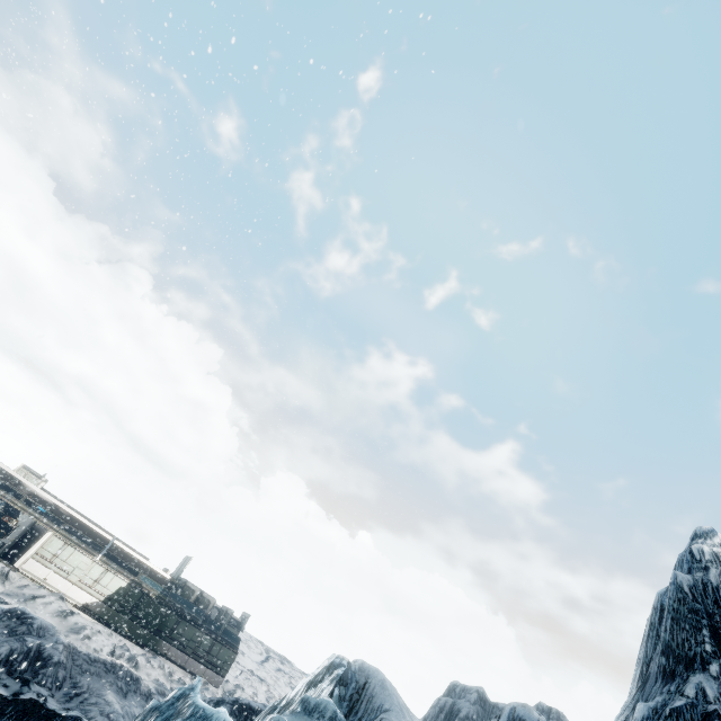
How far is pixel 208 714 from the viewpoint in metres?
7.98

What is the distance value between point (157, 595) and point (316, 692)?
3073 centimetres

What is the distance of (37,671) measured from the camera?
13617mm

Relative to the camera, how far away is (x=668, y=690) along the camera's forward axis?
14.4m

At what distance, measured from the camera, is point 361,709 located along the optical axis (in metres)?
6.65

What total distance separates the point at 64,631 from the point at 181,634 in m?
9.90

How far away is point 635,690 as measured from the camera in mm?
16703

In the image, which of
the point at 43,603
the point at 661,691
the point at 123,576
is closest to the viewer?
the point at 661,691

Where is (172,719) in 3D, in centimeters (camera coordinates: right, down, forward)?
(-413, 790, 794)

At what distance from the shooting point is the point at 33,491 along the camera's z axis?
29.8 meters

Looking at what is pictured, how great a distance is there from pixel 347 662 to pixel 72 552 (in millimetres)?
30702

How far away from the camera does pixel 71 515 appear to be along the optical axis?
30.7m

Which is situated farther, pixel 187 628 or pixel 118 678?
pixel 187 628

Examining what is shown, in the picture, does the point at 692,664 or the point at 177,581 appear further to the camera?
the point at 177,581

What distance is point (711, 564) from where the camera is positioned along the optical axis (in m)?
18.0

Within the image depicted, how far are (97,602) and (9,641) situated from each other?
16.8 metres

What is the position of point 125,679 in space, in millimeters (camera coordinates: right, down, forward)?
(-10618, 14438, 16297)

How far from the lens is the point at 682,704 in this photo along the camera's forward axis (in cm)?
1333

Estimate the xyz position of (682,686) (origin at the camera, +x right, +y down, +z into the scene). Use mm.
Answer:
(12574, 12750, 14094)

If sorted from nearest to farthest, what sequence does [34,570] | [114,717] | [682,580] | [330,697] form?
[330,697]
[114,717]
[682,580]
[34,570]

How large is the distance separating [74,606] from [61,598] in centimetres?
282

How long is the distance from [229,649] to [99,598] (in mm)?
11405
